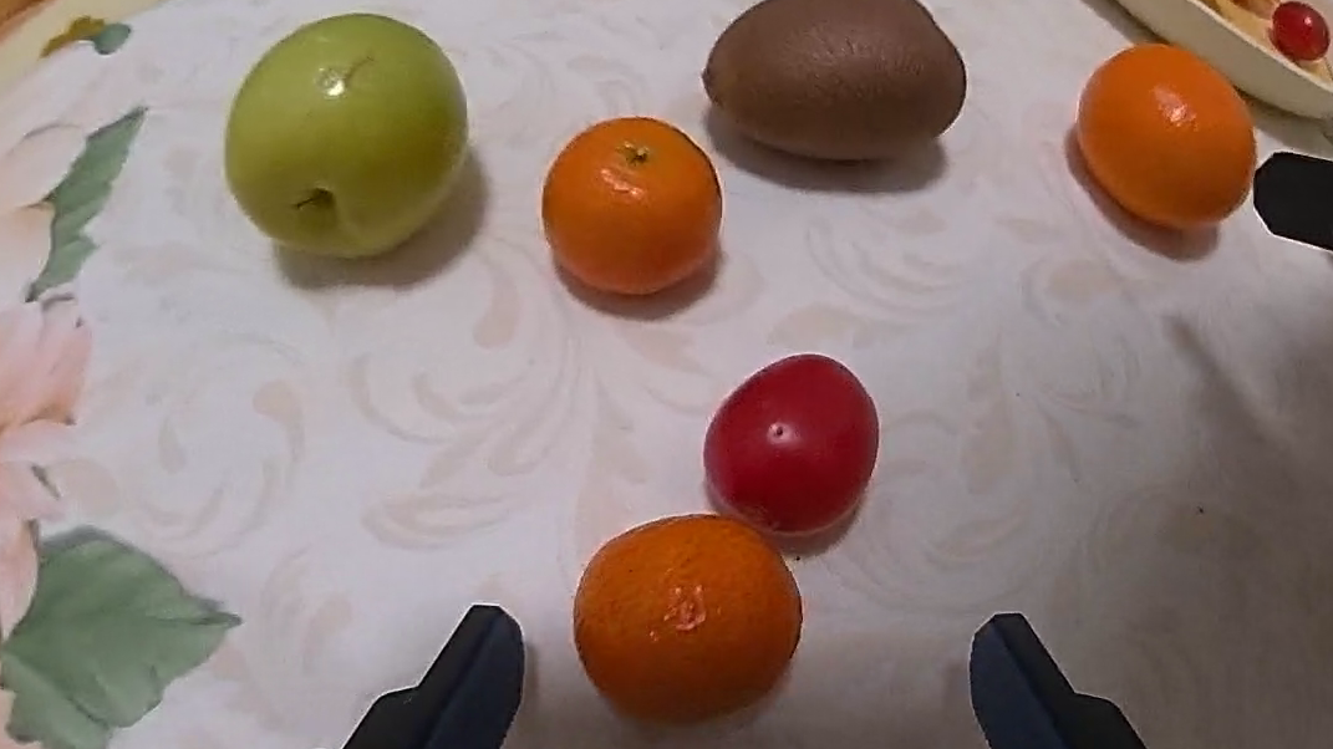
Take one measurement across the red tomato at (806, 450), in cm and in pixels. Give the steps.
Real span ≈ 2.9 cm
Edge pixels: (722, 404), (867, 483)
Span in the image = √((867 - 722)² + (483 - 404)²) = 165 px
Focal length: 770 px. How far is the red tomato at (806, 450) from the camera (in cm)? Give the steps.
Depth = focal length · real span / span in the image = 770 · 2.9 / 165 = 13.5 cm
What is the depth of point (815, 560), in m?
0.144
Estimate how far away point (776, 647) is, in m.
0.114
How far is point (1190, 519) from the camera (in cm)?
16.1
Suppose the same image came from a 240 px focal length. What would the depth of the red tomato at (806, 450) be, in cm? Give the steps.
Depth = focal length · real span / span in the image = 240 · 2.9 / 165 = 4.2 cm
